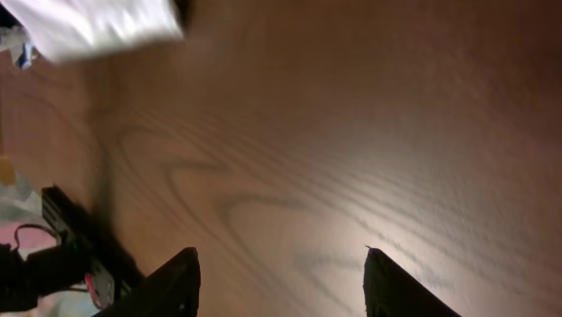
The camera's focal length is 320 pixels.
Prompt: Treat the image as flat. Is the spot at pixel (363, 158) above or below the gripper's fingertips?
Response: above

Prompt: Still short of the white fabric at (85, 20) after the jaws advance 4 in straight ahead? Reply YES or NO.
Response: YES

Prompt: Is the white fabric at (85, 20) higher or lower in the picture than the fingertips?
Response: higher

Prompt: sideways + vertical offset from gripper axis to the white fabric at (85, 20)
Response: 7.8 in left / 2.6 in up

